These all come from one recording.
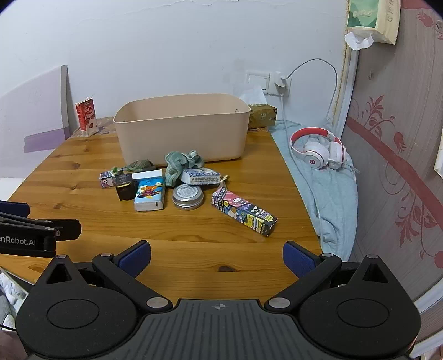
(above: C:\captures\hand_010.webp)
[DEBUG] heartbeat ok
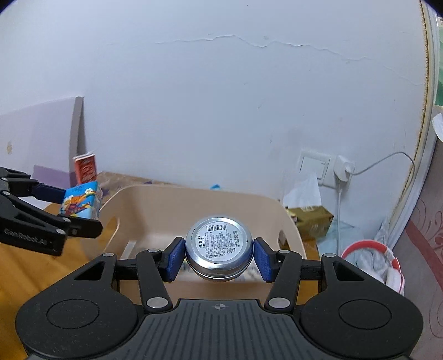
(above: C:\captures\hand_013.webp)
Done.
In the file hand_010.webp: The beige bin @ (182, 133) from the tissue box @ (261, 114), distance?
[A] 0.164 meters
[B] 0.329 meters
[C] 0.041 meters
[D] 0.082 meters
B

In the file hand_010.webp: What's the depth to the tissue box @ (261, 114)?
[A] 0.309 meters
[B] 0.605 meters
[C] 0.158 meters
B

